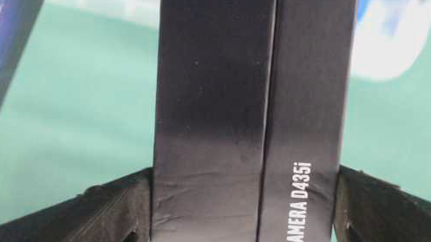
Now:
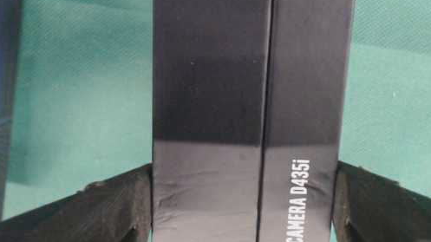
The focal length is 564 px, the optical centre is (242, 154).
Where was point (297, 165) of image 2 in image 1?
moved
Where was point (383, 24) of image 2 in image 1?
hidden
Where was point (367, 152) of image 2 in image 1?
hidden
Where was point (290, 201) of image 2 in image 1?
moved
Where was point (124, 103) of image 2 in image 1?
hidden
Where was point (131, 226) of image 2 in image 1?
on the gripper
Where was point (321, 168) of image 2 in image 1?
moved
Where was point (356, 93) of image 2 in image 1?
hidden
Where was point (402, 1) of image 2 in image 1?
hidden
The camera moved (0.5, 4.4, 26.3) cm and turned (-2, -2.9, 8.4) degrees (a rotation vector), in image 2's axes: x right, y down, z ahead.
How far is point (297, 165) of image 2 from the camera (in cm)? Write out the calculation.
Match in image 1: it moved, so can't triangulate
Estimated depth ≈ 14.9 cm
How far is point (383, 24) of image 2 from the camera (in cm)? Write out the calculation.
Match in image 1: hidden, so can't triangulate
Estimated depth ≈ 25.8 cm
